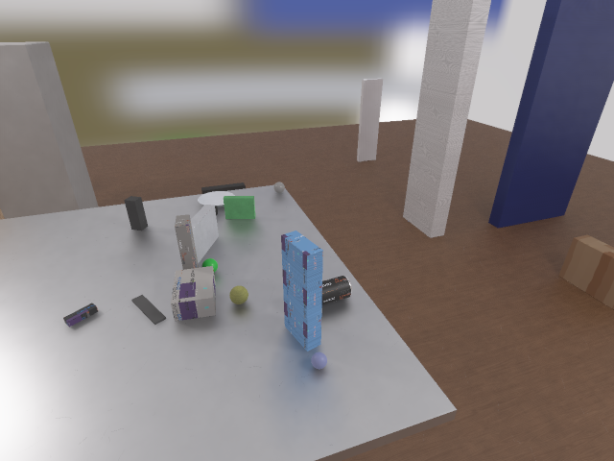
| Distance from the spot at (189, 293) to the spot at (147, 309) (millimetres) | 112 mm |
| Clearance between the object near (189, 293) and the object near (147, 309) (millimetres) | 19 mm |
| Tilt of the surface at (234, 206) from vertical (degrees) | 0° |
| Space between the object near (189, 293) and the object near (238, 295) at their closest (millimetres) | 34 mm |
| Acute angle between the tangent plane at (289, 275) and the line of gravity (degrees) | 0° |
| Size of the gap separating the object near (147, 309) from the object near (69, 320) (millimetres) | 70 mm |
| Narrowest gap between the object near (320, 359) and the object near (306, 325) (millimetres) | 27 mm |
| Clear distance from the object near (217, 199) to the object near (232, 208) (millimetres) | 67 mm |
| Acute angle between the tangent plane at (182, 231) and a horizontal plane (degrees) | 90° |
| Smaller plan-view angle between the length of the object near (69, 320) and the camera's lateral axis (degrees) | 53° |
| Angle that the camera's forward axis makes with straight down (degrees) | 61° |
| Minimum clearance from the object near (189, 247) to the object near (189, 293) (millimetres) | 9 mm |
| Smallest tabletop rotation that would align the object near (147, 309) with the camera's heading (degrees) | 46° |
